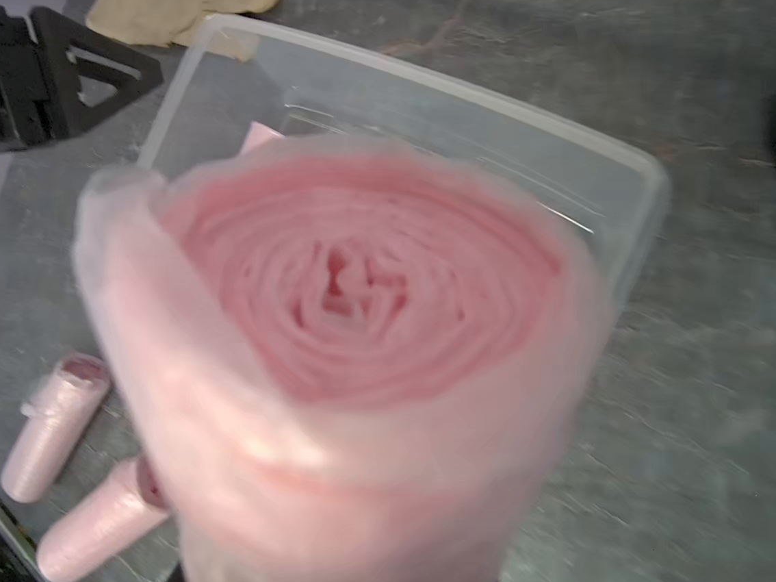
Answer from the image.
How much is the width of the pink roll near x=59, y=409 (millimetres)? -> 55
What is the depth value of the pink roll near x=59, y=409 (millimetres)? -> 405
